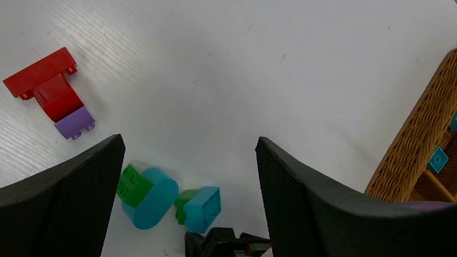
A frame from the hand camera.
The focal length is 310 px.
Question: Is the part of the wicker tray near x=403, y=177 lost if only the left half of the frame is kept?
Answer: Yes.

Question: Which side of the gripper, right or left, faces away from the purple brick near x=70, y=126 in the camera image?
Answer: Right.

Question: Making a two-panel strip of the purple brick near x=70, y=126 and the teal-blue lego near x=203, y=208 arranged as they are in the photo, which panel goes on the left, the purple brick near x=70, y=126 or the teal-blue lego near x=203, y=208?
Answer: The purple brick.

